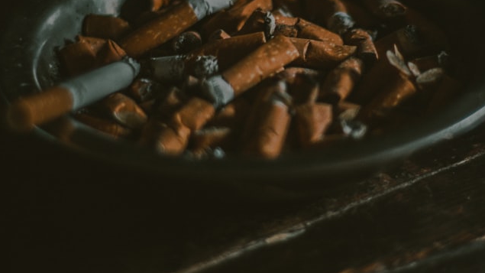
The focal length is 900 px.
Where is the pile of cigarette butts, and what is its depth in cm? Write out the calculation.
Location: (248, 68)
Opposite edges: (10, 105), (450, 59)
Span in pixels = √((450 - 10)² + (105 - 59)²) = 442 px
Physical span ≈ 12.1 cm
Distance = focal length · physical span / span in pixels = 900 · 12.1 / 442 = 24.6 cm
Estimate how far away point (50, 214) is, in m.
0.250
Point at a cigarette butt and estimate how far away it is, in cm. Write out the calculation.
Location: (71, 95)
Opposite edges: (7, 121), (138, 66)
Span in pixels = √((138 - 7)² + (121 - 66)²) = 142 px
Physical span ≈ 3.6 cm
Distance = focal length · physical span / span in pixels = 900 · 3.6 / 142 = 22.8 cm
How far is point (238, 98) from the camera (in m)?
0.242
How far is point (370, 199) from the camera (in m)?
0.250
